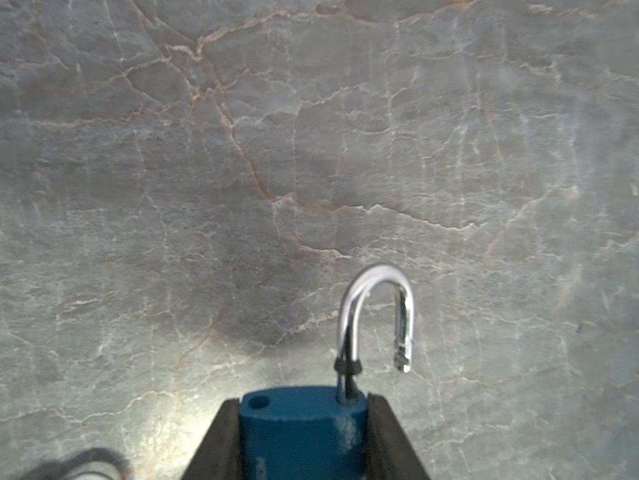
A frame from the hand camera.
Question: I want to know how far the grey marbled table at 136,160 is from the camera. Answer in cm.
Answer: 12.1

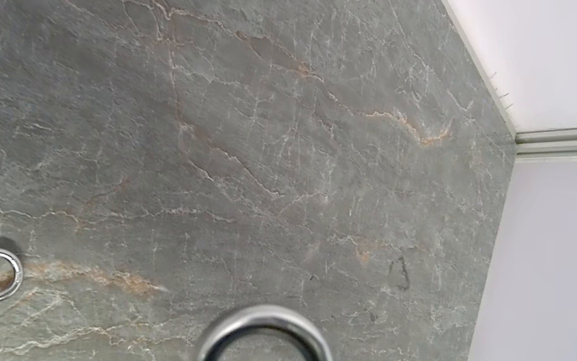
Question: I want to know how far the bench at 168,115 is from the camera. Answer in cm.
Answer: 26.7

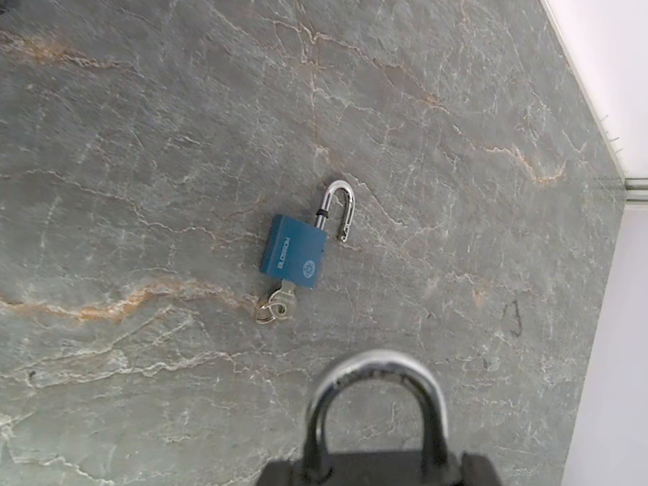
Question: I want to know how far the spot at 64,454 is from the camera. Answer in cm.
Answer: 23.8

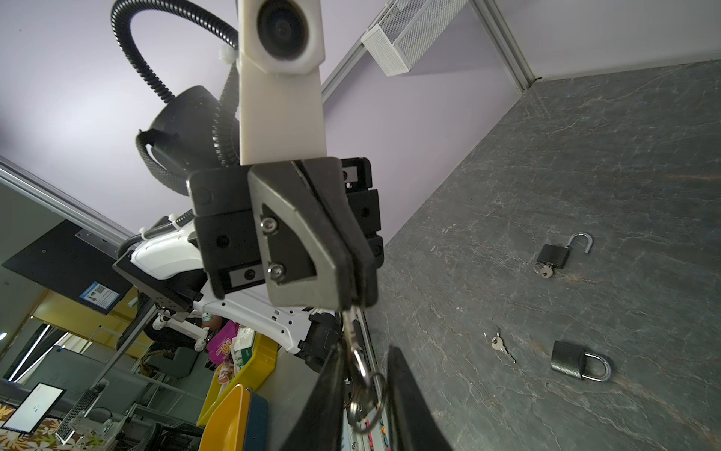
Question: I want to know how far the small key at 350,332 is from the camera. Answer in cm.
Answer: 9.3

